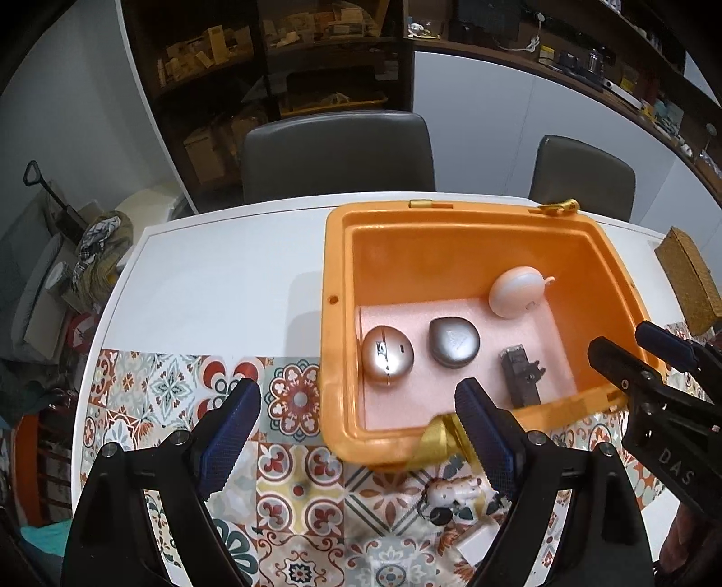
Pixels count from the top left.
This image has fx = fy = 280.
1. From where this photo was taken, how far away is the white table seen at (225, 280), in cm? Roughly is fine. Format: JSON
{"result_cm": 38}
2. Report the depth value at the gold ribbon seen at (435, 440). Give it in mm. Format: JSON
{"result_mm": 123}
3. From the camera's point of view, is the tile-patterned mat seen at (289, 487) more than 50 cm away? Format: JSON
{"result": false}
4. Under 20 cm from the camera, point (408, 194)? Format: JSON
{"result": false}
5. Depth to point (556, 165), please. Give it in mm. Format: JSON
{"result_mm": 396}
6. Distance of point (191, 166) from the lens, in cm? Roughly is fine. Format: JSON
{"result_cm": 86}
